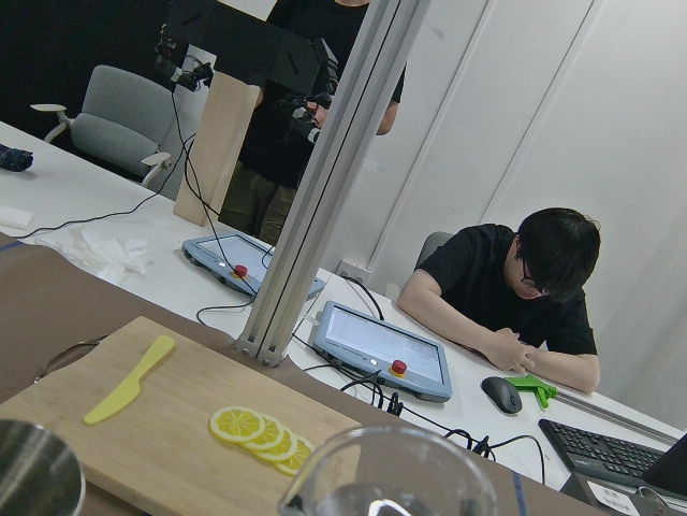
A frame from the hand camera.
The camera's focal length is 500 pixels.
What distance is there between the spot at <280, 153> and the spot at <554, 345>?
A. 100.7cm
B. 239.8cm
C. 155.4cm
A.
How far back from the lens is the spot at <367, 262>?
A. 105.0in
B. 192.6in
A.
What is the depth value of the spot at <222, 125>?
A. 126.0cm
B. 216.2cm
A.
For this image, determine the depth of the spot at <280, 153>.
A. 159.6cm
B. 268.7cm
A.
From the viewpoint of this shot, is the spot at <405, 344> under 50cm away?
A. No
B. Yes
A.
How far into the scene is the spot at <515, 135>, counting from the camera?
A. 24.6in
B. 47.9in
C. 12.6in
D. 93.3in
D.
